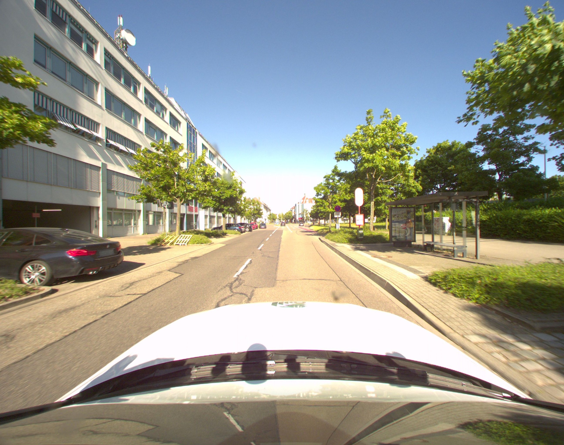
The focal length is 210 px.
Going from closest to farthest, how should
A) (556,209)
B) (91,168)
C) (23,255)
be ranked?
(23,255)
(556,209)
(91,168)

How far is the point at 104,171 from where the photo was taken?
61.9 ft

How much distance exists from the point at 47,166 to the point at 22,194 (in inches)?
95.5

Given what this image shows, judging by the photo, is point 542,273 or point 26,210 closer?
point 542,273

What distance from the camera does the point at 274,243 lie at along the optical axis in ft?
49.6

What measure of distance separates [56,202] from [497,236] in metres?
30.1

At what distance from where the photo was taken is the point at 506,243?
35.8ft

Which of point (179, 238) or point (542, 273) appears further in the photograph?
point (179, 238)

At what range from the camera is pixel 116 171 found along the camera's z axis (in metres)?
20.2

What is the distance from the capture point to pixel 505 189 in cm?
1802

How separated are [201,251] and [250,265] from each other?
557 centimetres

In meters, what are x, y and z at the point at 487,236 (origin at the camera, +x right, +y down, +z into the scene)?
(13.44, 1.02, 14.11)

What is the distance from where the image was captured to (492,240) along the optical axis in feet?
40.7

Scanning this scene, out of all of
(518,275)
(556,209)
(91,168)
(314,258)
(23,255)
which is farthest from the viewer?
(91,168)

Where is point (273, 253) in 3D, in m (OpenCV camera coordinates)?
(-0.62, 1.53, 10.24)

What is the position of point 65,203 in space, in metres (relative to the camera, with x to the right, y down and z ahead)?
(-16.24, -1.29, 15.56)

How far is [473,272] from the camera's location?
406cm

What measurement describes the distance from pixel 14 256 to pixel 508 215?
21.9 meters

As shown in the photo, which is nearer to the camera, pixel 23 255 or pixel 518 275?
pixel 518 275

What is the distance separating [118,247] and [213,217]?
44787mm

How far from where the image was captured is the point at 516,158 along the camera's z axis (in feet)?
66.3

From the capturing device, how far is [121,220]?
21.3 meters

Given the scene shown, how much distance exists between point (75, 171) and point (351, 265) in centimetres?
2116
